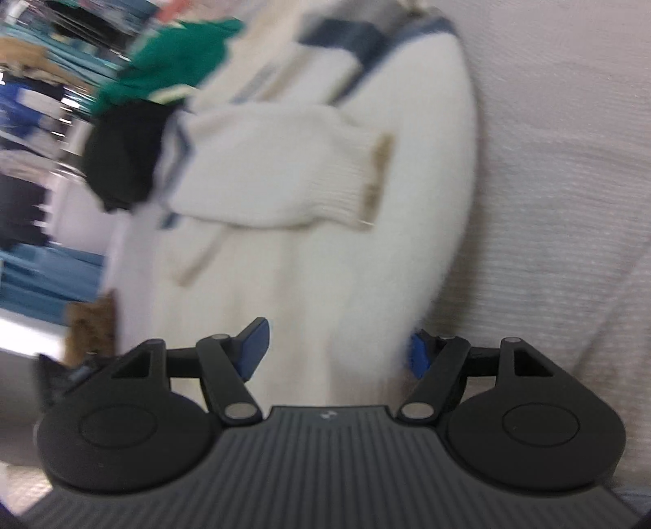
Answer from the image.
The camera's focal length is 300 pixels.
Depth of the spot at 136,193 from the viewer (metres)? 0.551 m
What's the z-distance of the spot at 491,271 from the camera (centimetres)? 14.9 cm
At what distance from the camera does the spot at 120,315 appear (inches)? 21.8 in
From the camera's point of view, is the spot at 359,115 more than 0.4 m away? No
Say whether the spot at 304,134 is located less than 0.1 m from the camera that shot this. No
